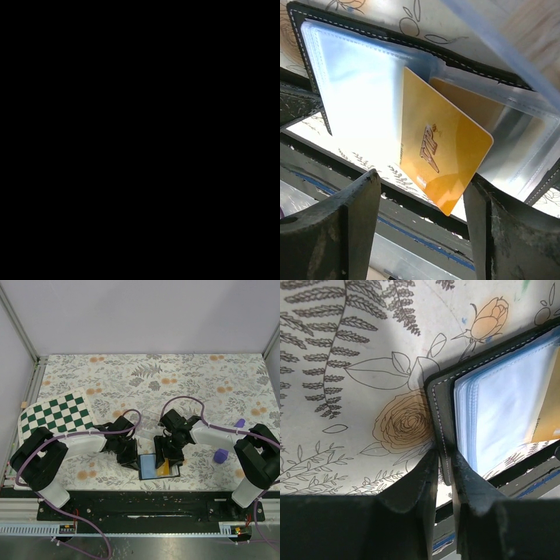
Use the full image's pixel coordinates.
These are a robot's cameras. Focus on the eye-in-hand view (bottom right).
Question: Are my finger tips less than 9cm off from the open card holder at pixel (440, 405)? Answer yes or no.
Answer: yes

